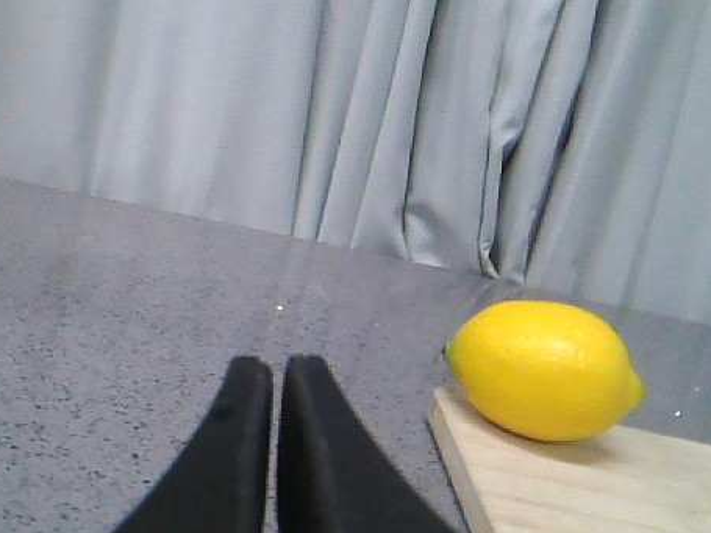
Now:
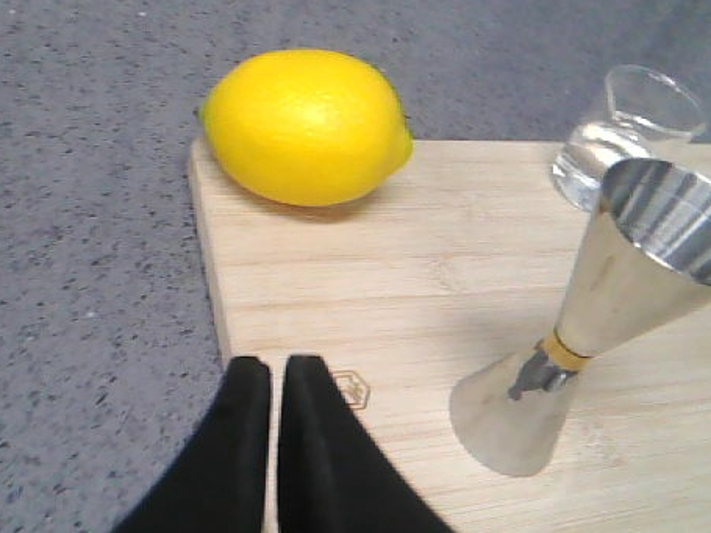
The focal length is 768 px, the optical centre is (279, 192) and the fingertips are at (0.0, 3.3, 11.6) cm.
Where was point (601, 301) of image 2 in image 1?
out of view
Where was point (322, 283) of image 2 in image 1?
[568, 498]
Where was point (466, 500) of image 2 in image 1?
out of view
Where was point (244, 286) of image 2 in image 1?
[494, 482]
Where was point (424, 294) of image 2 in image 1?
[672, 530]
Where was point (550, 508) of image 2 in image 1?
out of view
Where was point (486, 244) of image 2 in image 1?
out of view
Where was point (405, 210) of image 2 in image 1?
[642, 471]
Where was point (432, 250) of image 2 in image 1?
[673, 504]
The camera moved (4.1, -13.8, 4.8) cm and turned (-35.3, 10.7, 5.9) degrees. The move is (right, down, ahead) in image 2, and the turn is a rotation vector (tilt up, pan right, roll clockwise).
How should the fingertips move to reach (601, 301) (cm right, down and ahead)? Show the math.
In image 1: out of view, so can't triangulate
Depth ≈ 21.8 cm
Right of the camera = (x - centre x) · depth / focal length = (601 - 279) · 21.8 / 768 = 9.1 cm
Down from the camera = (y - centre y) · depth / focal length = (301 - 192) · 21.8 / 768 = 3.1 cm
Offset = (right, down, depth) - fingertips = (9.1, 3.1, 21.8) - (0.0, 3.3, 11.6) = (9.1, -0.2, 10.2) cm
Between the fingers? no
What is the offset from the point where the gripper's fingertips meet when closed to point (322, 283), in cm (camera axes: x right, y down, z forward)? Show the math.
In image 1: (568, 498)
Lens distortion: small
Corrected for the turn = (568, 498) rotated by (35.3, -10.7, -5.9) degrees = (406, -18)
Parallax in y = -18 - 283 = -301 px
Pixels from centre = -18 - 192 = -210 px
Depth = (focal length · move down - pixels from centre · move ahead) / parallax = (768 · (-13.8) - (-210) · 4.8) / (-301) = (-10598.4 - (-1008)) / (-301) = -9590.4 / (-301) = 31.9 cm
Right of the camera = (x - centre x) · depth / focal length = (322 - 279) · 31.9 / 768 = 1.8 cm
Down from the camera = (y - centre y) · depth / focal length = (283 - 192) · 31.9 / 768 = 3.8 cm
Offset = (right, down, depth) - fingertips = (1.8, 3.8, 31.9) - (0.0, 3.3, 11.6) = (1.8, 0.5, 20.3) cm
Between the fingers? no
